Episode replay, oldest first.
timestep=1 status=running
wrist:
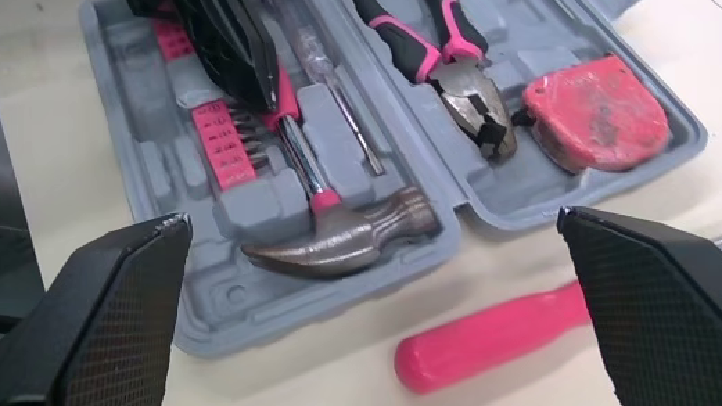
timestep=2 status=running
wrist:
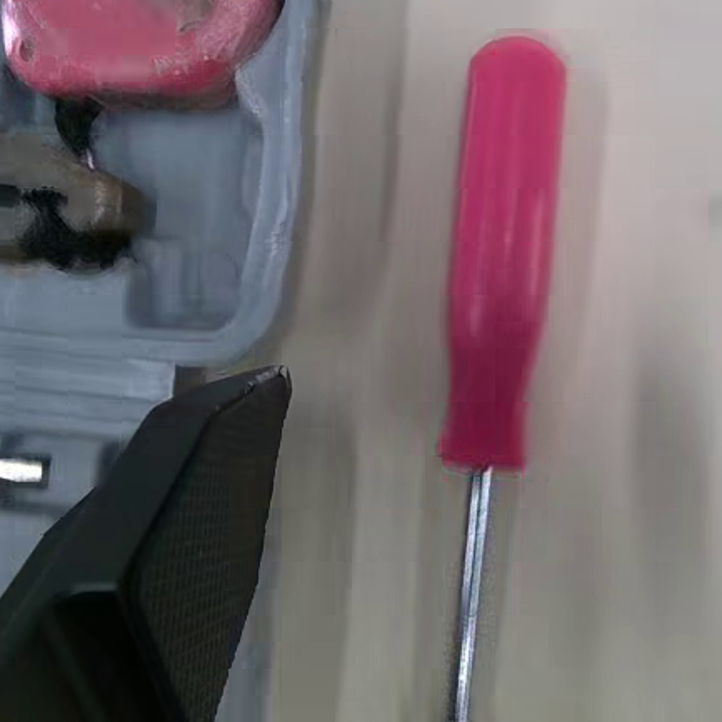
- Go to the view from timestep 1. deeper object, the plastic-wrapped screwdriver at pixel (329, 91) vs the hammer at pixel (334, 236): The plastic-wrapped screwdriver
